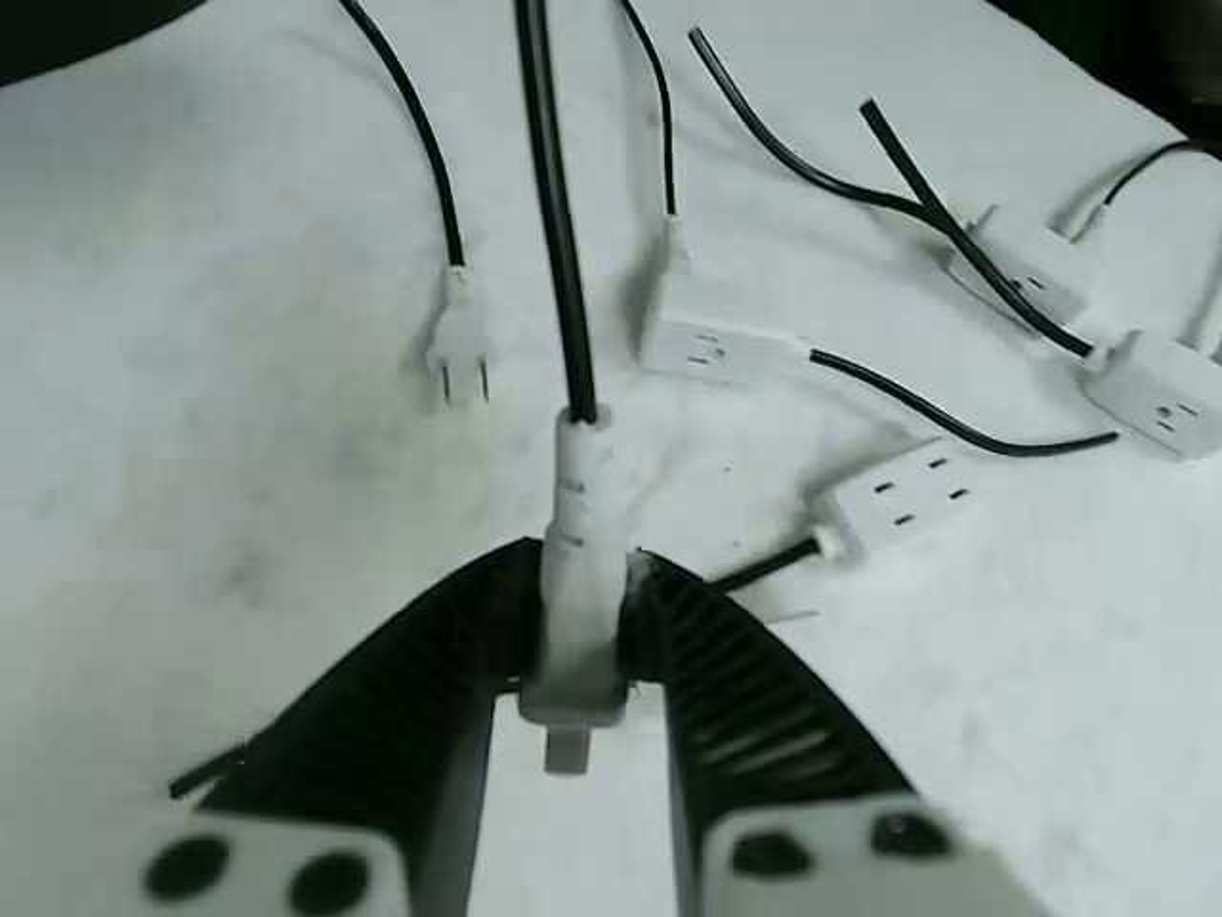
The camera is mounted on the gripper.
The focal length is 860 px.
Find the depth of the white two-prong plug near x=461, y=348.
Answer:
0.288 m.
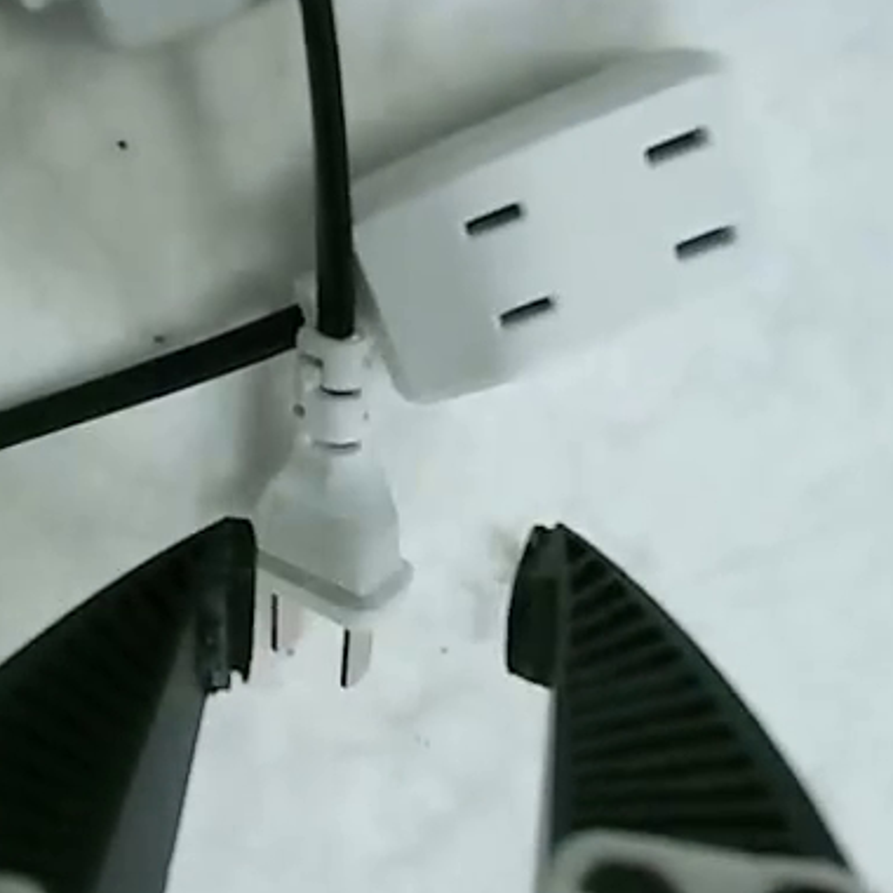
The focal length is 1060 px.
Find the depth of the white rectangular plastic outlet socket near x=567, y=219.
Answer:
0.129 m.
